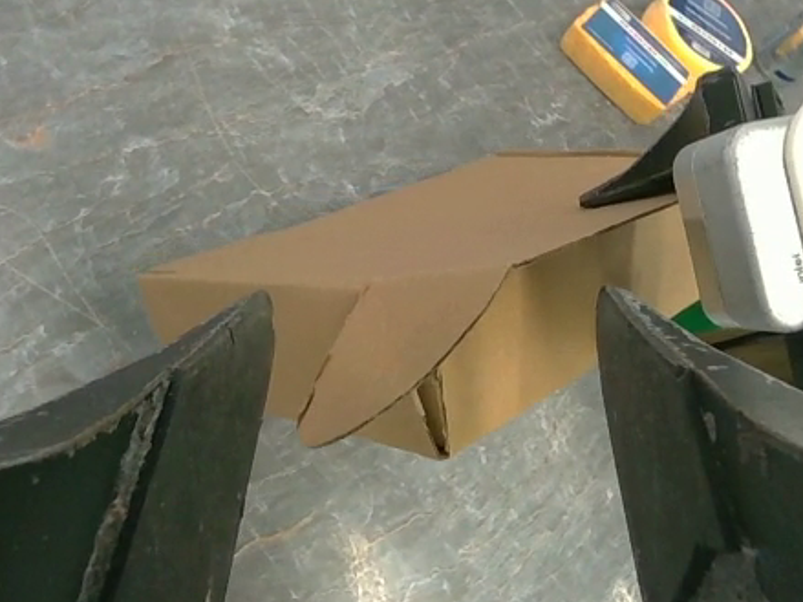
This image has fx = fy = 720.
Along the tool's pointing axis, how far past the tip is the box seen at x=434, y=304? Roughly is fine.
3 cm or so.

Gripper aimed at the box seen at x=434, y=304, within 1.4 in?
No.

